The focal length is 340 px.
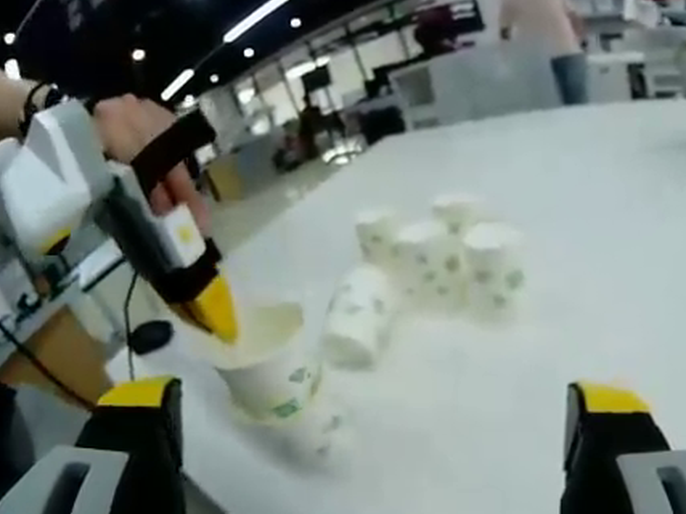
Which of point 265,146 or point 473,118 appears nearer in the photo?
point 473,118

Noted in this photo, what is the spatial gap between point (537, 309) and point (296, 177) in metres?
4.957

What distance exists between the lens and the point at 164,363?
1.448ft

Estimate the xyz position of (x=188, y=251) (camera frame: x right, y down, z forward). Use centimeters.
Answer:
(-8.5, -0.2, 17.5)

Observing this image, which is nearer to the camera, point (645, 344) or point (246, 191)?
point (645, 344)

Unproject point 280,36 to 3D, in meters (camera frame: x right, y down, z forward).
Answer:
(-1.110, -3.599, 4.699)

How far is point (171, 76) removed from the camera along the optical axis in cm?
454.3

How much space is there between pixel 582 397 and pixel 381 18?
19.544 ft

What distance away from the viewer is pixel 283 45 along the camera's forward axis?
4771 mm

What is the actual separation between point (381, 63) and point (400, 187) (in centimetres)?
516.7

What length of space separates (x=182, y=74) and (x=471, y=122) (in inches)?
209.69

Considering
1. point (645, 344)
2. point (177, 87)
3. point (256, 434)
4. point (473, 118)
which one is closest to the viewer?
point (645, 344)

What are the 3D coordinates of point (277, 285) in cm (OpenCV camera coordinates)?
(-10.3, 4.4, 52.7)

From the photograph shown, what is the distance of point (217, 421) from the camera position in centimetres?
30.9

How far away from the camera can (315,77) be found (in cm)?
446.6

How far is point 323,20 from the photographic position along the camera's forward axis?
4596mm

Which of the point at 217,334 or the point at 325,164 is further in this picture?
the point at 325,164

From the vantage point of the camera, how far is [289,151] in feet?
16.940

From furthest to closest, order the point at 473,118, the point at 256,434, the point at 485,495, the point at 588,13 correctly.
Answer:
the point at 588,13, the point at 473,118, the point at 256,434, the point at 485,495

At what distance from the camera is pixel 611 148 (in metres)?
0.483

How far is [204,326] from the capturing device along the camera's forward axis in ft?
0.676

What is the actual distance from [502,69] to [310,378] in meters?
1.163

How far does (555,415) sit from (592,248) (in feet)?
0.706
